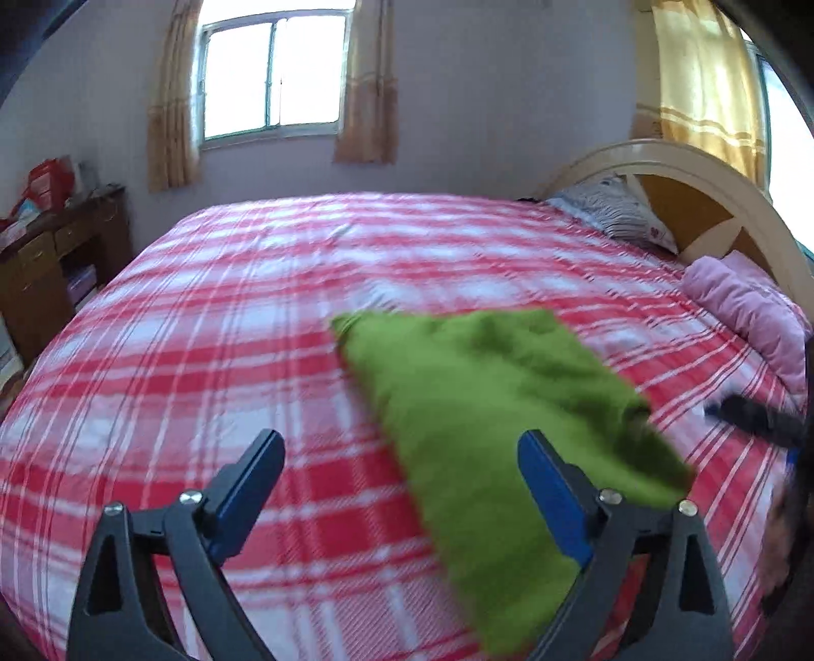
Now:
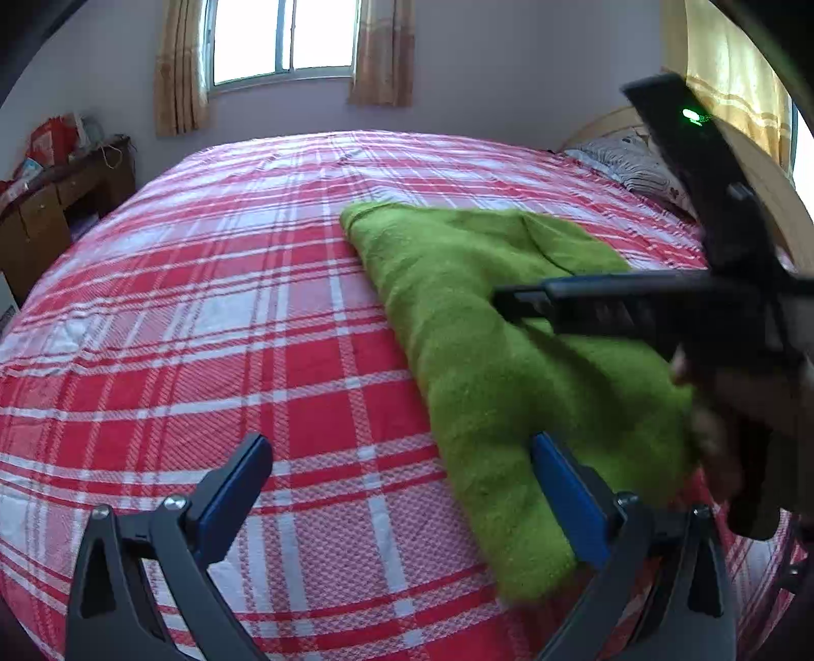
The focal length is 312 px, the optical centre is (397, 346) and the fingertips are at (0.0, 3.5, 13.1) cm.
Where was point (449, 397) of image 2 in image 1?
[443, 515]
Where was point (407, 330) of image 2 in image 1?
[403, 453]
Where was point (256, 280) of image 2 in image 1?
[269, 392]
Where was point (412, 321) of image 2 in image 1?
[407, 445]
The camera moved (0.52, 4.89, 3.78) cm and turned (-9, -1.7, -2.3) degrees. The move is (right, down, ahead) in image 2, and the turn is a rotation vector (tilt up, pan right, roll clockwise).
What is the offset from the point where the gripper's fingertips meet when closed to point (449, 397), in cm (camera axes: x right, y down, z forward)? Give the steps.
Same point in image 1: (443, 515)
Lens distortion: too large to triangulate
Depth by eye ~ 11.8 cm
Right of the camera = (x - centre x) * depth / focal length = (449 - 397) * 11.8 / 312 = 2.0 cm
Down from the camera = (y - centre y) * depth / focal length = (397 - 346) * 11.8 / 312 = 1.9 cm
From the fingertips = (right, down, depth) - fingertips = (2.0, 1.9, 11.8) - (0.0, 3.5, 13.1) = (2.0, -1.6, -1.3) cm
If I closed now, would that point be between the fingertips? maybe
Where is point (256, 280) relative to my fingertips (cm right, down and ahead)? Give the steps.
Same point in image 1: (269, 392)
Lens distortion: too large to triangulate
Depth by eye ~ 22.7 cm
Right of the camera ~ -11.2 cm
Down from the camera ~ -5.3 cm
From the fingertips = (right, down, depth) - fingertips = (-11.2, -5.3, 22.7) - (0.0, 3.5, 13.1) = (-11.2, -8.8, 9.6) cm
If I closed now, would that point be between the fingertips? no
